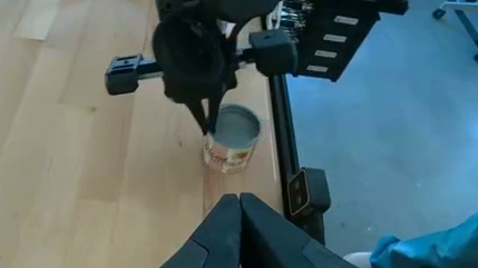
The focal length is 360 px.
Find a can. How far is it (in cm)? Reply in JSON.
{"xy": [228, 144], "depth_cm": 41.7}
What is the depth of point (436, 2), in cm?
243.0
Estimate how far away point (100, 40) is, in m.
0.543
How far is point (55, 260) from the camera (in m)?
0.358
